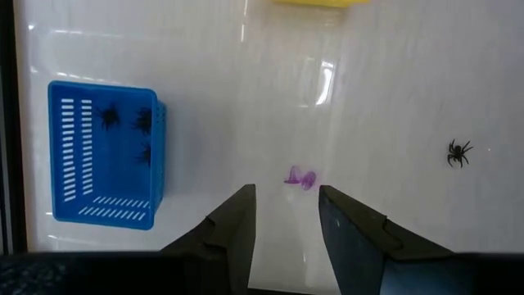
The blue basket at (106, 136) lies roughly thirty centimetres from the fingertips.
Right now, the black spider at (457, 151) is thirty-one centimetres from the gripper tips.
